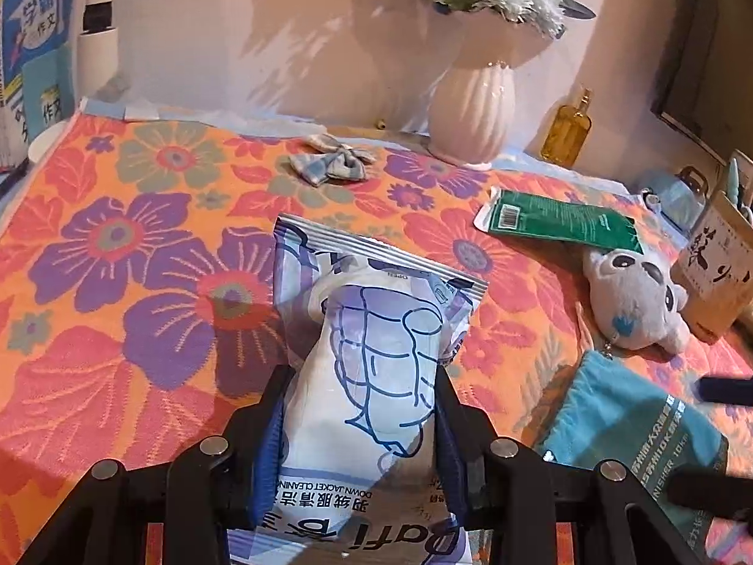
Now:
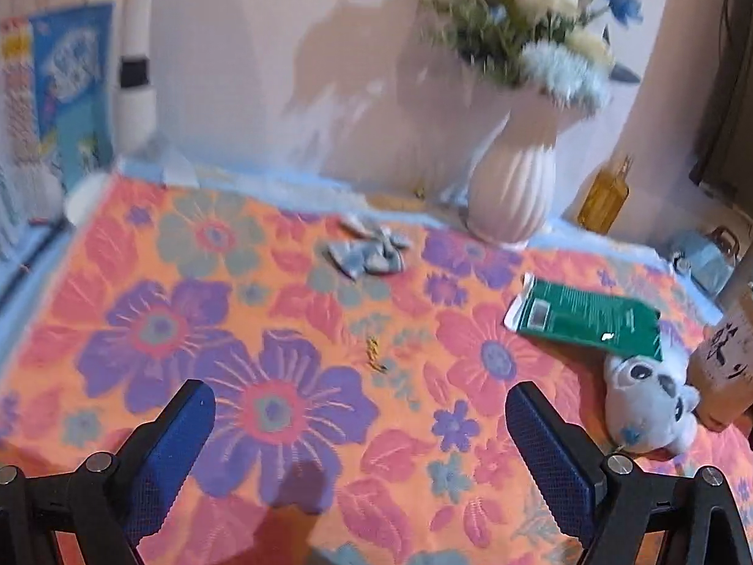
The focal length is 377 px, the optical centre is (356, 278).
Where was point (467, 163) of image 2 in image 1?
[426, 95]
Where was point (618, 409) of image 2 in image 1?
[606, 299]
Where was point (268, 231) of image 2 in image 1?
[228, 151]
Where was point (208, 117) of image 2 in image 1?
[169, 61]
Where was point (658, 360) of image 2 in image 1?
[639, 253]
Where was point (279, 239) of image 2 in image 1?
[239, 157]
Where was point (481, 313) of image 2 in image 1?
[449, 216]
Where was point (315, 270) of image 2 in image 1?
[276, 179]
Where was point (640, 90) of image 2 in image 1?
[596, 27]
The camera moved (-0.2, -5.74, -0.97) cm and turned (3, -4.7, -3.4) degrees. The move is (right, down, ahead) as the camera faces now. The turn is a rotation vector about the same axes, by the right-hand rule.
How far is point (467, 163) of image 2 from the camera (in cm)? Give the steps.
Same point in image 1: (426, 95)
Lens distortion: too large to triangulate
Depth ~ 44.6 cm
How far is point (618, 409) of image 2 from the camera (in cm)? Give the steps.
Same point in image 1: (606, 299)
Lens distortion: too large to triangulate
Depth ~ 20.7 cm
